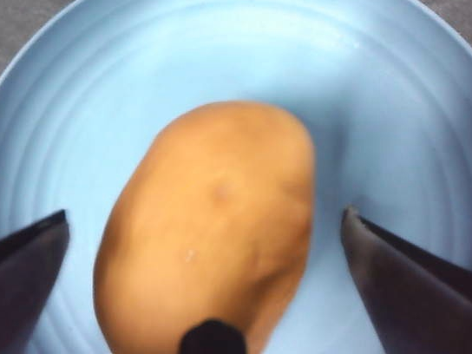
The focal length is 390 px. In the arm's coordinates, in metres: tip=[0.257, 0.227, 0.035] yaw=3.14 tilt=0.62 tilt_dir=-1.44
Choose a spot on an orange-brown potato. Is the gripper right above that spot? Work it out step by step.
Orange-brown potato: at (217, 189)
Where the gripper would land: (206, 220)
Gap right in the picture ≈ 0.006 m
Gap up in the picture ≈ 0.006 m
Picture right, in the arm's axes = (cos(yaw), sin(yaw)) = (cos(3.14), sin(3.14)) = (-1.000, 0.002)
Picture up, in the arm's axes = (-sin(yaw), cos(yaw)) = (-0.002, -1.000)
Move = gap right × picture right + gap up × picture up = 0.006 × (-1.000, 0.002) + 0.006 × (-0.002, -1.000) = (-0.006, -0.006) m
Target = tip + move = (0.257, 0.227) + (-0.006, -0.006) = (0.251, 0.221) m
Distance to move = √((-0.006)² + (-0.006)²) = 0.008 m
Lined up (within 0.02 m)? 0.008 < 0.02, so yes
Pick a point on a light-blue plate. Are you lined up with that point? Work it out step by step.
Light-blue plate: at (183, 34)
Where the gripper would land: (206, 220)
Gap right in the picture ≈ -0.011 m
Gap up in the picture ≈ 0.077 m
Picture right, in the arm's axes = (cos(yaw), sin(yaw)) = (cos(3.14), sin(3.14)) = (-1.000, 0.002)
Picture up, in the arm's axes = (-sin(yaw), cos(yaw)) = (-0.002, -1.000)
Move = gap right × picture right + gap up × picture up = -0.011 × (-1.000, 0.002) + 0.077 × (-0.002, -1.000) = (0.011, -0.077) m
Target = tip + move = (0.257, 0.227) + (0.011, -0.077) = (0.268, 0.150) m
Distance to move = √(0.011² + (-0.077)²) = 0.078 m
Lined up (within 0.02 m)? 0.078 ≥ 0.02, so no
